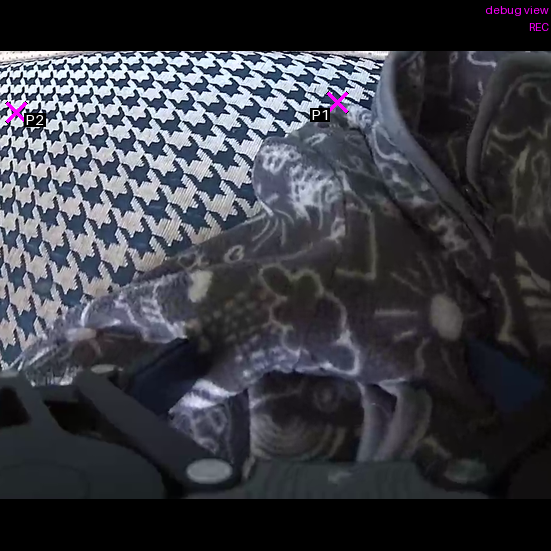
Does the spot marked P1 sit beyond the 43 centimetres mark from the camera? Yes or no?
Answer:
no
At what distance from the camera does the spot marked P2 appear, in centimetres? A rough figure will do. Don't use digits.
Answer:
thirty-two centimetres
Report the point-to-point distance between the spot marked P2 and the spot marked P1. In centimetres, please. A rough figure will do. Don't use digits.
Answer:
twenty-nine centimetres
